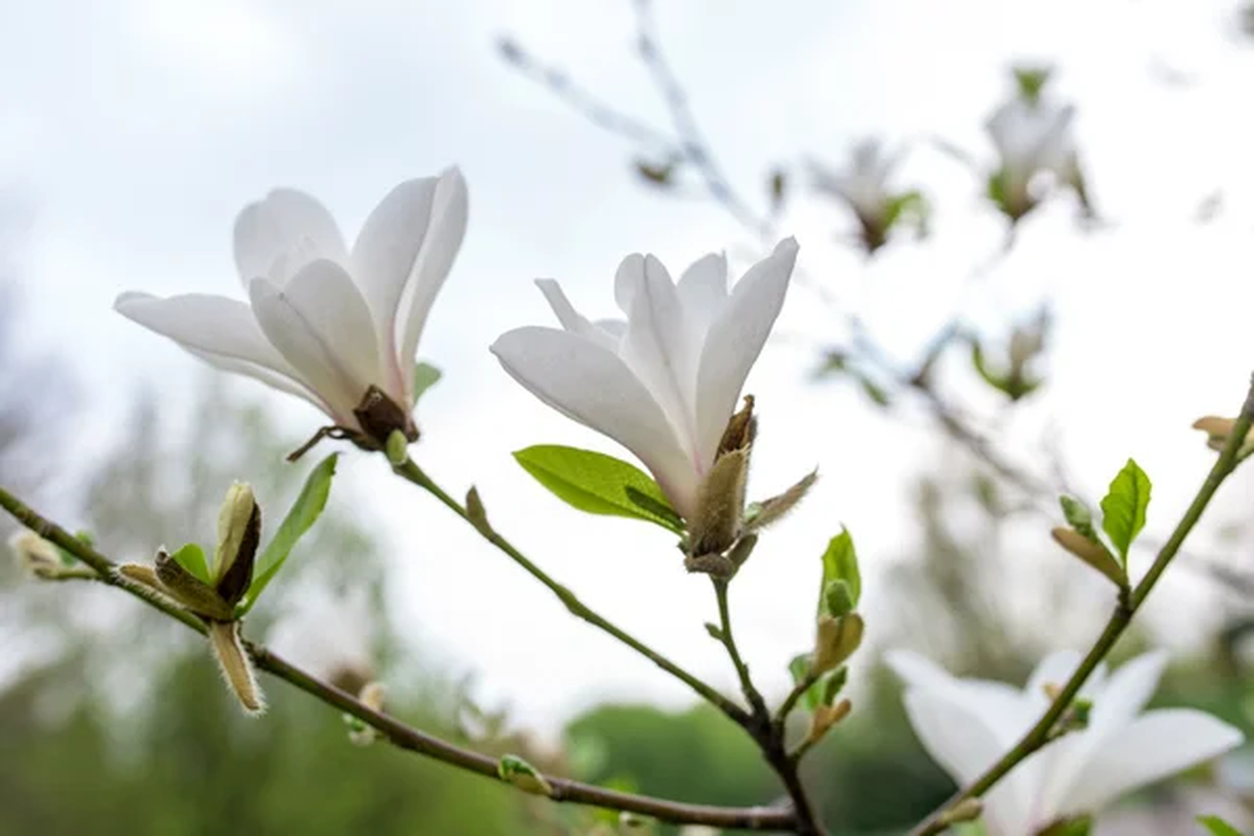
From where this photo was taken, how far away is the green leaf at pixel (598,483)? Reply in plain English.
By my estimate, the green leaf at pixel (598,483) is 476 mm from the camera.

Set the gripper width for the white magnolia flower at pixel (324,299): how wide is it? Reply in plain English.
The true width of the white magnolia flower at pixel (324,299) is 83 mm.

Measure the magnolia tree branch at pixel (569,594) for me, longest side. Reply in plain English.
The longest measurement of the magnolia tree branch at pixel (569,594) is around 120 mm.

